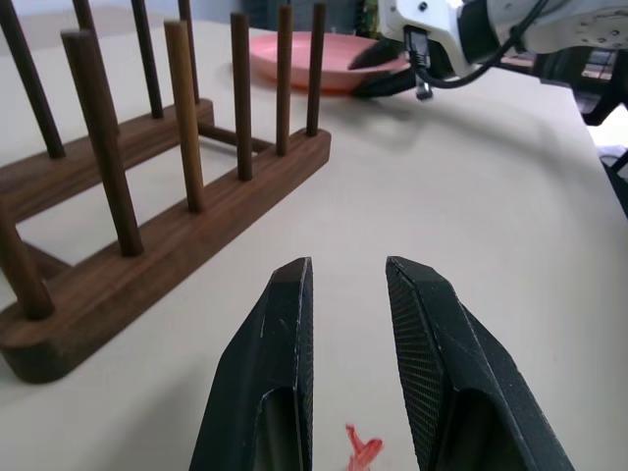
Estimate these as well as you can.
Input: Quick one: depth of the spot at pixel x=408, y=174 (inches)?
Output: 10.4 inches or so.
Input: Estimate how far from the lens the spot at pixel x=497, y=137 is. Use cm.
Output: The depth is 33.3 centimeters.
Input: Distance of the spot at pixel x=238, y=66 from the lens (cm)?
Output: 17.3 centimeters from the camera.
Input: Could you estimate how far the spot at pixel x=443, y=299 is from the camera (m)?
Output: Somewhere near 0.073 meters.
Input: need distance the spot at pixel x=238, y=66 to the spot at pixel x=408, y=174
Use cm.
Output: Somewhere around 13.8 centimeters.
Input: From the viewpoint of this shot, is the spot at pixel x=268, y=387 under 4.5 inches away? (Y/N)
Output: Y.
